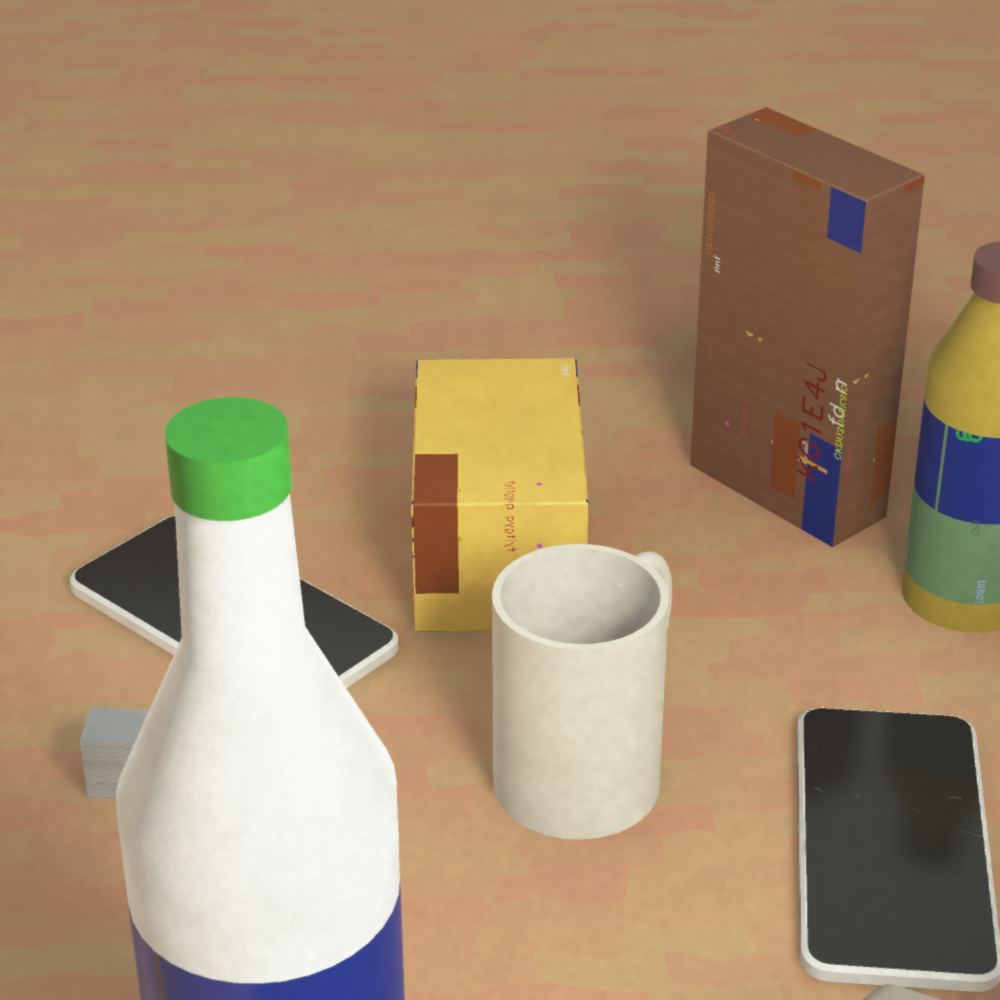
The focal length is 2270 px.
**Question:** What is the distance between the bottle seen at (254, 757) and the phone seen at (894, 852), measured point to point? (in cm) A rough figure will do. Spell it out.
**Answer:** Thirty-five centimetres

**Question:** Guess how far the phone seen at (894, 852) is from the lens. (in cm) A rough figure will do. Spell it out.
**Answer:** Eighty-five centimetres

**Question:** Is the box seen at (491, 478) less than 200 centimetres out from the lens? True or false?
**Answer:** True

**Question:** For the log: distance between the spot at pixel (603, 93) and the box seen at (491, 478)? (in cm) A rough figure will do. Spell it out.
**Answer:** Fifty-five centimetres

